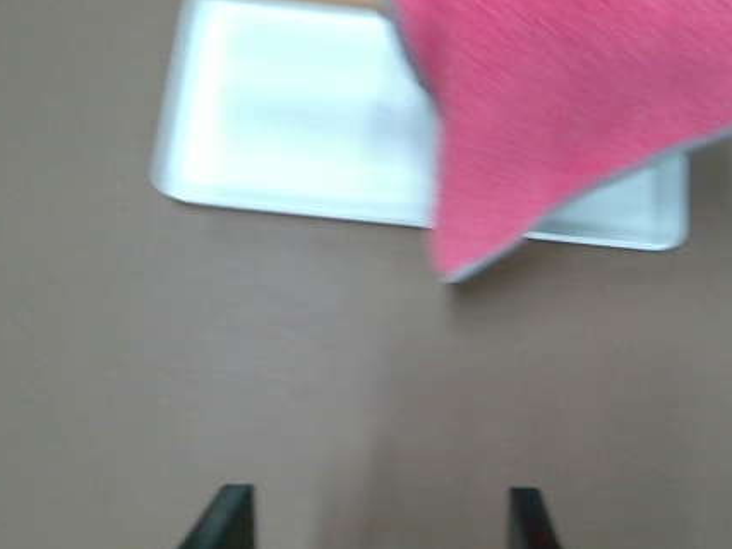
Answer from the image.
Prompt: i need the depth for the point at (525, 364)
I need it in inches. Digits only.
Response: 11.3

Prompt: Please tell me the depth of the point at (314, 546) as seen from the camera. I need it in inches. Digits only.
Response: 10.9

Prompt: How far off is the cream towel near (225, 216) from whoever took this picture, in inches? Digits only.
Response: Not in this picture.

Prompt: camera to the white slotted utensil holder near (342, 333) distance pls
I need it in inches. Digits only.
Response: No white slotted utensil holder visible.

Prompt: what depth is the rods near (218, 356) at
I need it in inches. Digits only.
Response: Not in the image.

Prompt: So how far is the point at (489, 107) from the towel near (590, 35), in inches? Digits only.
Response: 1.4

